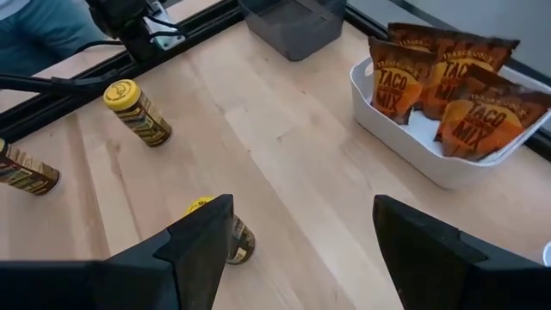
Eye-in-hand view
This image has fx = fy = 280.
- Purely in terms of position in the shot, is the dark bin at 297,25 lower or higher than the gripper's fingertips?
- Higher.
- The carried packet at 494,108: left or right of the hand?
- Right.
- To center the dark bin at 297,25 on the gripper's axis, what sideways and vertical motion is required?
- Right 2.1 cm, up 9.5 cm.
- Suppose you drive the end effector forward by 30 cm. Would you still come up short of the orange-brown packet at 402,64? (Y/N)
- N.
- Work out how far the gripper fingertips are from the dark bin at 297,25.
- 40.1 cm.
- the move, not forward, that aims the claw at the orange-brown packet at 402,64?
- Right 13.4 cm, up 4.3 cm.
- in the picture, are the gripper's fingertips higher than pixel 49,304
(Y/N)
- Y.
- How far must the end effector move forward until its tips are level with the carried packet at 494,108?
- 18.9 cm.
